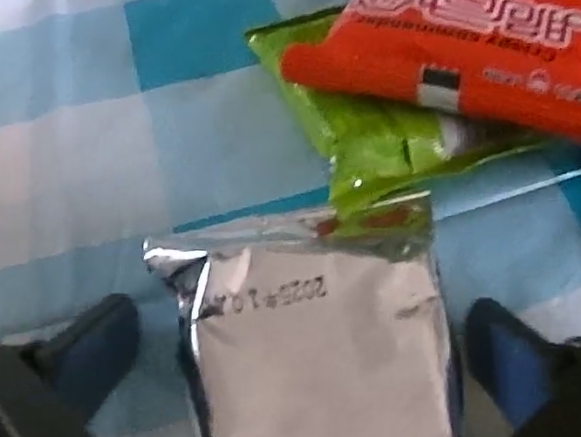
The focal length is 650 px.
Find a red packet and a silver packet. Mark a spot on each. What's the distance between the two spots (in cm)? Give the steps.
Red packet: at (476, 12), depth ≈ 17.3 cm
Silver packet: at (315, 355), depth ≈ 12.3 cm
Offset in the image plane ≈ 9.0 cm
Depth offset = 17.3 - 12.3 = 5.0 cm
Total distance = √(offset in the image plane² + depth offset²) = √(9.0² + 5.0²) = 10.3 cm
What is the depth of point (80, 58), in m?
0.223
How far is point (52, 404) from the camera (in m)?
0.078
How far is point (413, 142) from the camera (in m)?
0.178
